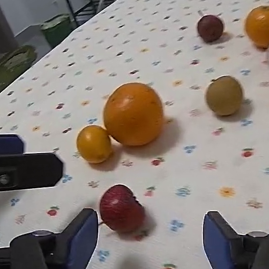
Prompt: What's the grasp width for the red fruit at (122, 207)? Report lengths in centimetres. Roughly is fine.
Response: 2

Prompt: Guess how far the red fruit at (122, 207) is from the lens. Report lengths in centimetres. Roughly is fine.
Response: 18

